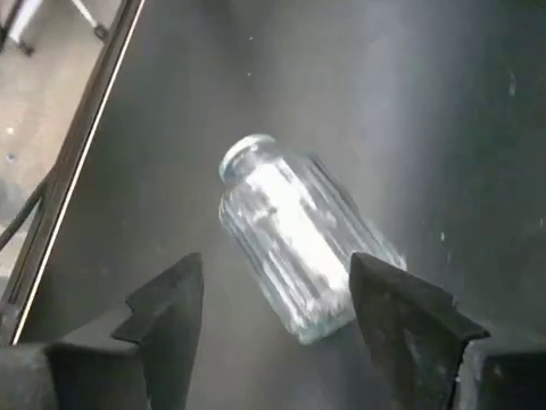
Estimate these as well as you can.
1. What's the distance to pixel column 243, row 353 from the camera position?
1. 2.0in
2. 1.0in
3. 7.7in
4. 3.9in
3
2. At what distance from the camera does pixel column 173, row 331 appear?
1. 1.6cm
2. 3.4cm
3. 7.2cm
3
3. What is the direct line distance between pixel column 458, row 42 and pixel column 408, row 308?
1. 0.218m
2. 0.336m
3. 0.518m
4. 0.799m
1
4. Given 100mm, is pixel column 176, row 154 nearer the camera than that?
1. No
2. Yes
1
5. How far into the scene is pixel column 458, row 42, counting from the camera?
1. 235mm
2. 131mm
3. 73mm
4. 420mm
1
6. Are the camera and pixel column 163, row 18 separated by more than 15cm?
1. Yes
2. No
1
